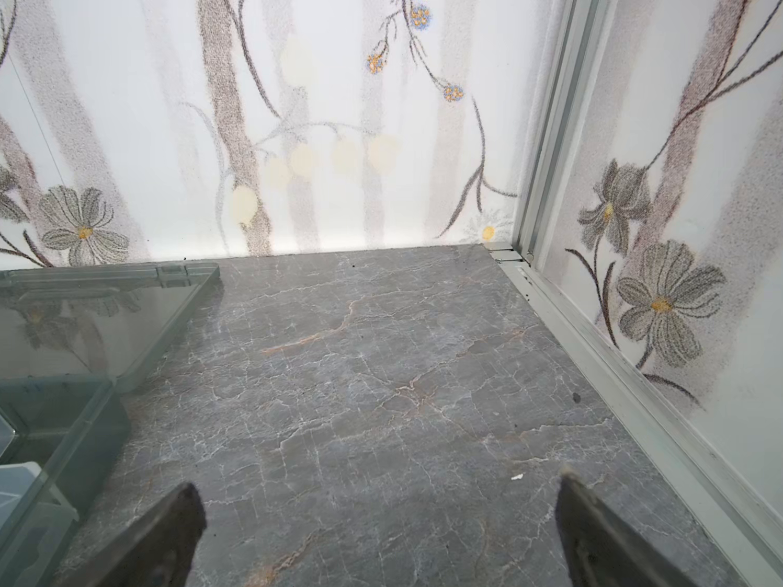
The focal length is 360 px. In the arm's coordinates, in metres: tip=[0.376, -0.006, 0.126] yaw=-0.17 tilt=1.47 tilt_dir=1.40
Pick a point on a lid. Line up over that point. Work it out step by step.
Lid: at (46, 321)
Where the gripper would land: below the picture
Gap right in the picture ≈ -0.323 m
Gap up in the picture ≈ 0.238 m
Picture right, in the arm's axes = (cos(yaw), sin(yaw)) = (cos(-0.17), sin(-0.17)) = (0.986, -0.169)
Picture up, in the arm's axes = (-sin(yaw), cos(yaw)) = (0.169, 0.986)
Move = gap right × picture right + gap up × picture up = -0.323 × (0.986, -0.169) + 0.238 × (0.169, 0.986) = (-0.278, 0.289) m
New position = tip + move = (0.376, -0.006) + (-0.278, 0.289) = (0.098, 0.283) m
Distance to move = √((-0.278)² + 0.289²) = 0.401 m
Lined up to begin with (within 0.02 m)? 0.401 ≥ 0.02, so no
